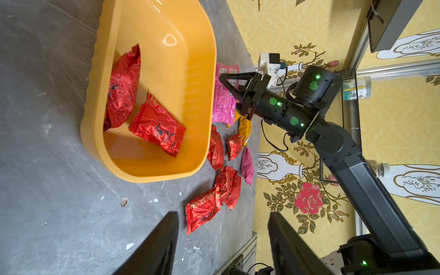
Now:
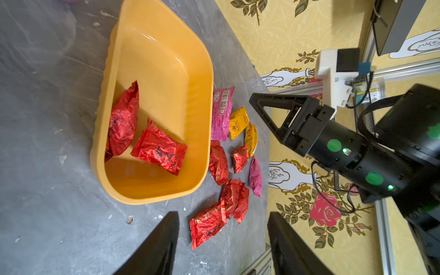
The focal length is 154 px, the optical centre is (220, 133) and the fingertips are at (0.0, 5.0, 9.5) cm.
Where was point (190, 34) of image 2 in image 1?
[195, 4]
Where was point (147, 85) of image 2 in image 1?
[145, 56]
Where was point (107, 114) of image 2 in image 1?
[106, 76]
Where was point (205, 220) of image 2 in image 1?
[200, 205]
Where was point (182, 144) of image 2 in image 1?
[181, 125]
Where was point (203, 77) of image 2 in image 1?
[205, 55]
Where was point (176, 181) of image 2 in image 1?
[174, 163]
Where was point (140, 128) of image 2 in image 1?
[139, 101]
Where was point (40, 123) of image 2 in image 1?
[18, 82]
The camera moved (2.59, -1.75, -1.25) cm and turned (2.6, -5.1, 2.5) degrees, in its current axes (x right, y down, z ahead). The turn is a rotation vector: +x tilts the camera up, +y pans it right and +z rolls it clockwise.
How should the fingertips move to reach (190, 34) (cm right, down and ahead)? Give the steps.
Same point in image 1: (195, 4)
Lens distortion: small
Corrected for the turn = (195, 4) rotated by (-2.6, 5.1, -2.5) degrees = (204, 18)
Disparity in y = 18 − 34 = -16 px
Pixels from centre = 18 − 133 = -115 px
Depth = (focal length × move down − pixels from centre × move ahead) ÷ disparity = (154 × (-1.75) − (-115) × (-1.25)) ÷ (-16) = (-269.5 − 143.75) ÷ (-16) = -413.25 ÷ (-16) = 25.8 cm
Right of the camera ≈ -5.2 cm
Down from the camera ≈ -15.5 cm
Offset = (right, down, depth) − fingertips = (-5.2, -15.5, 25.8) − (0.0, 5.0, 9.5) = (-5.2, -20.5, 16.3) cm
Would closing now pinch that exact spot? no
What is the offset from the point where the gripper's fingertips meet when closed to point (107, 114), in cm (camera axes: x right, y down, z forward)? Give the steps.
Same point in image 1: (106, 76)
Lens distortion: small, but non-square pixels can throw off triangulation
Depth by eye ≈ 14.7 cm
Right of the camera ≈ -10.9 cm
Down from the camera ≈ -1.7 cm
Offset = (right, down, depth) − fingertips = (-10.9, -1.7, 14.7) − (0.0, 5.0, 9.5) = (-10.9, -6.7, 5.2) cm
Would closing now pinch that exact spot? no
